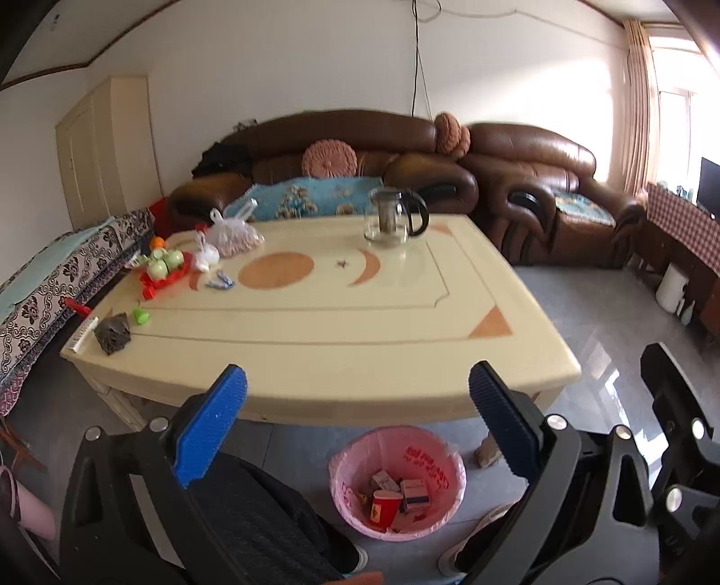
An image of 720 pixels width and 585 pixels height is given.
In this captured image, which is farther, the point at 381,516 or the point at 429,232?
the point at 429,232

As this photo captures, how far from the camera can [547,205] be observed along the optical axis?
130.8 centimetres

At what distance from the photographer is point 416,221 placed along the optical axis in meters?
0.959

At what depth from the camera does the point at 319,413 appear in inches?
15.70

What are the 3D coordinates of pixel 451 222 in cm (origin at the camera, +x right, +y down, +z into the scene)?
(33.6, -24.9, 96.5)

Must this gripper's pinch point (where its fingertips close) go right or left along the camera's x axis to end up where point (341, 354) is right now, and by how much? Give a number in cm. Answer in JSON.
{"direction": "left", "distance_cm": 3.2}

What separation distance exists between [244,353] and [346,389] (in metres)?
0.205

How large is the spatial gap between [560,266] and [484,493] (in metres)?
1.614

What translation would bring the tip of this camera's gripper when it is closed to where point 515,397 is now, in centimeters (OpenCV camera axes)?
(5.4, 0.3, -5.0)

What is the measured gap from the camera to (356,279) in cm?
66.0

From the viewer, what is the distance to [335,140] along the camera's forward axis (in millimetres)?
1676

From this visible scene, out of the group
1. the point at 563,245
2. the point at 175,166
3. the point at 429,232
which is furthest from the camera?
the point at 175,166

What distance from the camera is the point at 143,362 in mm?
432

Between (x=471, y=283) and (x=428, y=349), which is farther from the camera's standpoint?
(x=471, y=283)

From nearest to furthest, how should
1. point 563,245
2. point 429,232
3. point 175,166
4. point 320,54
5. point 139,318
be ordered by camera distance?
point 139,318 → point 429,232 → point 563,245 → point 320,54 → point 175,166

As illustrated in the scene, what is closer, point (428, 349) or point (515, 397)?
point (515, 397)

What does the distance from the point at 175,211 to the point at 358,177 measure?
4.017ft

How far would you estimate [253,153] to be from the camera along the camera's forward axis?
1785 millimetres

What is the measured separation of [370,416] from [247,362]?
23.1cm

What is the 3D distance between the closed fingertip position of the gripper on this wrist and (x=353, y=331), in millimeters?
381

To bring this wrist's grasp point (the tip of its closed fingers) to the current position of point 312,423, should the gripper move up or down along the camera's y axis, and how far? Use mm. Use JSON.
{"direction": "down", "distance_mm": 185}

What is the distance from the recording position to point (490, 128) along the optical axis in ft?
5.505

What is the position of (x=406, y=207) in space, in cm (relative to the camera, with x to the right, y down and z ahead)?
(12.9, -23.1, 75.5)

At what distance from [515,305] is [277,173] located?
176.8cm

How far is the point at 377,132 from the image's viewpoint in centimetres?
170.4

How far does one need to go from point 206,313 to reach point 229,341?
0.133 meters

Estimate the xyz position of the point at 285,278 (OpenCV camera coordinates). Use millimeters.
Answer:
(-188, -27, 678)
